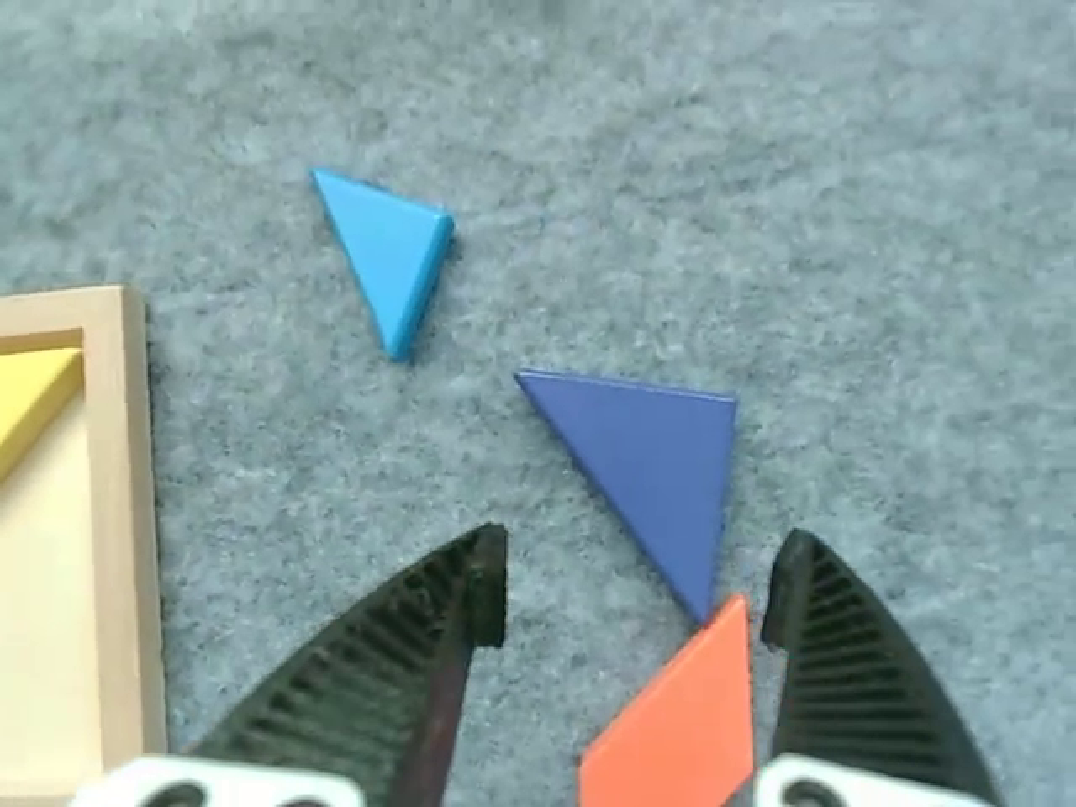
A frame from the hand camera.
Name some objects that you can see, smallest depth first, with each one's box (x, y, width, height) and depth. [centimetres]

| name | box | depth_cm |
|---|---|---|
| orange parallelogram block | [580, 595, 173, 212] | 15.2 |
| dark blue triangle block | [516, 370, 220, 254] | 15.6 |
| dark blue triangle block | [313, 170, 141, 191] | 16.5 |
| yellow block | [0, 348, 82, 135] | 17.0 |
| wooden tray | [0, 286, 166, 521] | 17.2 |

